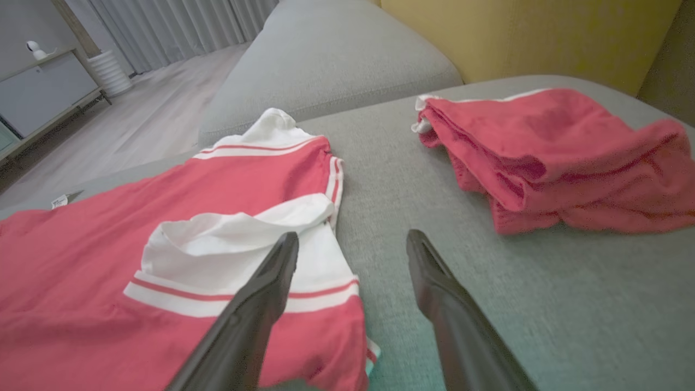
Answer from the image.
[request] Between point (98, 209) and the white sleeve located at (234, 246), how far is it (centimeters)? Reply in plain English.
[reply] They're about 22.4 centimetres apart.
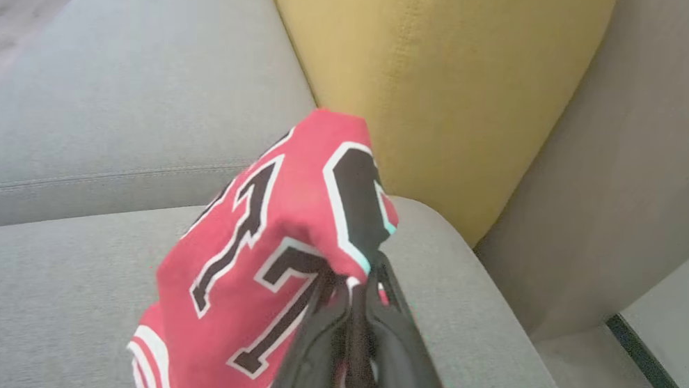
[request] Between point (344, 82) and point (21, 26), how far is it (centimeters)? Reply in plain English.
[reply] They're about 215.2 centimetres apart.
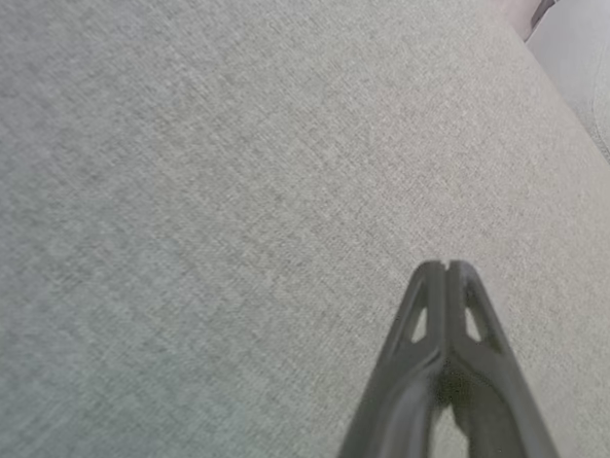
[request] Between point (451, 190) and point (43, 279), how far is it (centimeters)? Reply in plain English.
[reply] They're about 15.4 centimetres apart.
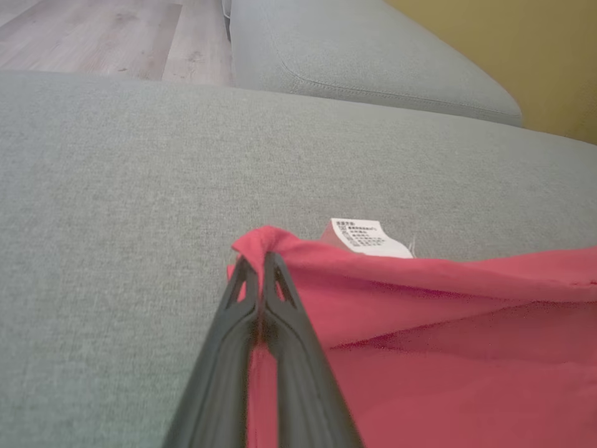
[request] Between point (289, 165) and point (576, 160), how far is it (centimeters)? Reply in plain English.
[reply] They're about 42.4 centimetres apart.
